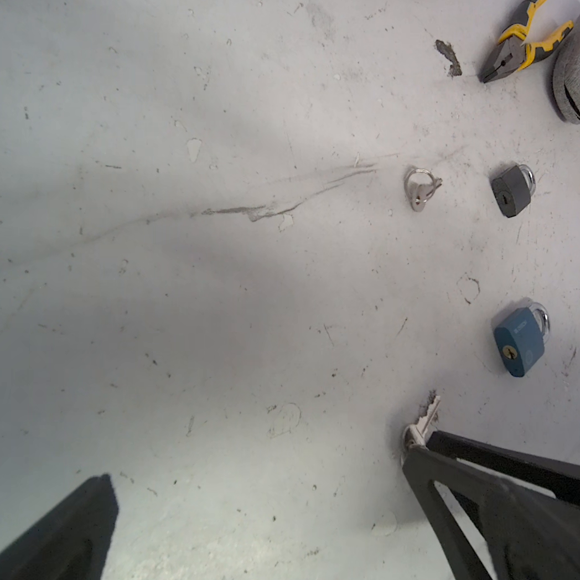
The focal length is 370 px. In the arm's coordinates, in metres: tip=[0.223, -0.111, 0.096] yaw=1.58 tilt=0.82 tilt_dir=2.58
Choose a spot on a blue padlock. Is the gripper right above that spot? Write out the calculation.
Blue padlock: pixel (520, 336)
Going straight down, the gripper lands at: (205, 448)
Gap right in the image ≈ 0.221 m
Gap up in the image ≈ 0.053 m
Image right, in the arm's axes = (cos(yaw), sin(yaw)) = (cos(1.58), sin(1.58)) = (-0.009, 1.000)
Image up, in the arm's axes = (-sin(yaw), cos(yaw)) = (-1.000, -0.009)
Move = gap right × image right + gap up × image up = 0.221 × (-0.009, 1.000) + 0.053 × (-1.000, -0.009) = (-0.055, 0.221) m
Target = tip + move = (0.223, -0.111) + (-0.055, 0.221) = (0.168, 0.110) m
Distance to move = √((-0.055)² + 0.221²) = 0.228 m
Lined up (within 0.02 m)? 0.228 ≥ 0.02, so no
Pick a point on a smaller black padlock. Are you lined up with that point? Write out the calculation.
Smaller black padlock: pixel (513, 186)
Going straight down, the gripper lands at: (205, 448)
Gap right in the image ≈ 0.230 m
Gap up in the image ≈ 0.163 m
Image right, in the arm's axes = (cos(yaw), sin(yaw)) = (cos(1.58), sin(1.58)) = (-0.009, 1.000)
Image up, in the arm's axes = (-sin(yaw), cos(yaw)) = (-1.000, -0.009)
Move = gap right × image right + gap up × image up = 0.230 × (-0.009, 1.000) + 0.163 × (-1.000, -0.009) = (-0.165, 0.229) m
Target = tip + move = (0.223, -0.111) + (-0.165, 0.229) = (0.058, 0.118) m
Distance to move = √((-0.165)² + 0.229²) = 0.282 m
Lined up (within 0.02 m)? 0.282 ≥ 0.02, so no
